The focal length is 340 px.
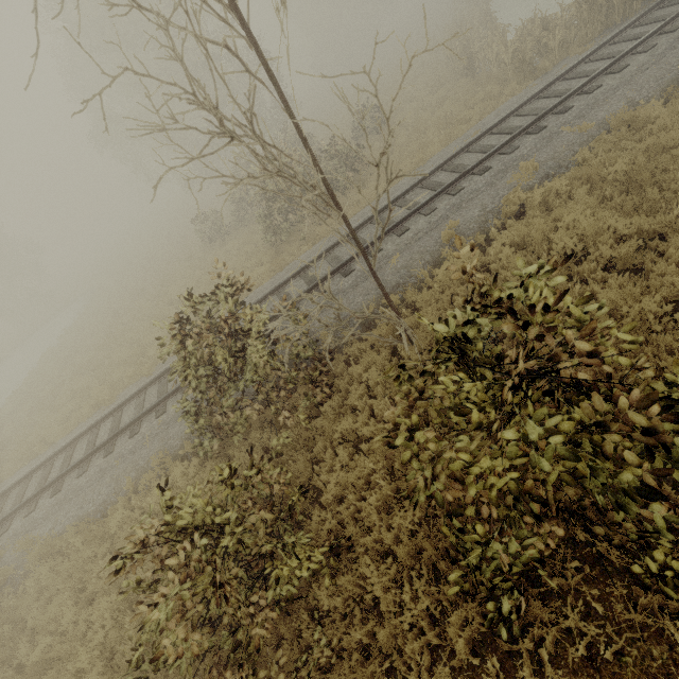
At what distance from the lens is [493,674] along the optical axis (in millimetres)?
3920

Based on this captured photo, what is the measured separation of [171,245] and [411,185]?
23761mm

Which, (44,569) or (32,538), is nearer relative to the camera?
(44,569)

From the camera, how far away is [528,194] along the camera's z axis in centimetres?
861

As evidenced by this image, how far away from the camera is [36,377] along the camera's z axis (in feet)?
67.0

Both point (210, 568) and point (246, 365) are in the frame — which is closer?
point (210, 568)

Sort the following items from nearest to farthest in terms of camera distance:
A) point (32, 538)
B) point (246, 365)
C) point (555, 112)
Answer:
point (246, 365) < point (32, 538) < point (555, 112)

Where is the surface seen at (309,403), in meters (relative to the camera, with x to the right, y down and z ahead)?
(-0.71, 1.51, 8.00)

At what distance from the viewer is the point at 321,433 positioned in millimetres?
7059

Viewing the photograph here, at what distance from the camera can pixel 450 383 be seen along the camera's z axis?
279 centimetres

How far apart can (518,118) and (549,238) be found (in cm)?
656

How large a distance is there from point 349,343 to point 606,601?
21.3ft

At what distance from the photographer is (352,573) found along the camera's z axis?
511 centimetres

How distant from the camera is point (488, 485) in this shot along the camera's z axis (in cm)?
290

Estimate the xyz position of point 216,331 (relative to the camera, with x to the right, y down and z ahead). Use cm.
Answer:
(-256, -17, 710)

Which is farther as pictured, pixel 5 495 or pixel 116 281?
pixel 116 281

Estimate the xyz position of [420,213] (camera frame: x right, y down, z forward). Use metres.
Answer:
(2.52, -3.90, 10.54)

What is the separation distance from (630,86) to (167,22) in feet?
41.2

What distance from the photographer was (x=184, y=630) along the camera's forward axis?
343cm

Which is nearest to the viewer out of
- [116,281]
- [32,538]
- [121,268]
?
[32,538]
